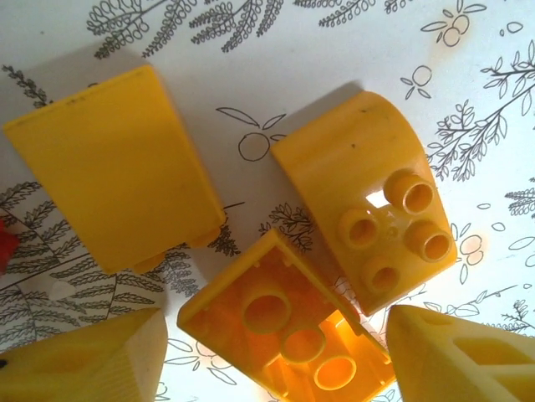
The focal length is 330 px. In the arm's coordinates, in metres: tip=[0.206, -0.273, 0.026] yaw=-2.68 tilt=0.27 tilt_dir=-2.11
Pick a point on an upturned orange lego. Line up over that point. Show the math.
Upturned orange lego: pixel (284, 322)
Going straight down, the gripper lands at: (276, 320)
Offset right in the image ≈ 0.000 m
Offset up in the image ≈ 0.006 m
Image right, in the arm's axes = (cos(yaw), sin(yaw)) = (cos(-2.68), sin(-2.68)) = (-0.895, -0.445)
Image up, in the arm's axes = (-sin(yaw), cos(yaw)) = (0.445, -0.895)
Move = offset right × image right + offset up × image up = 0.000 × (-0.895, -0.445) + 0.006 × (0.445, -0.895) = (0.003, -0.005) m
Goal = tip + move = (0.206, -0.273) + (0.003, -0.005) = (0.209, -0.278) m
Length of the move = √(0.003² + (-0.005)²) = 0.006 m
Lined up before the move (within 0.02 m)? 0.006 < 0.02, so yes
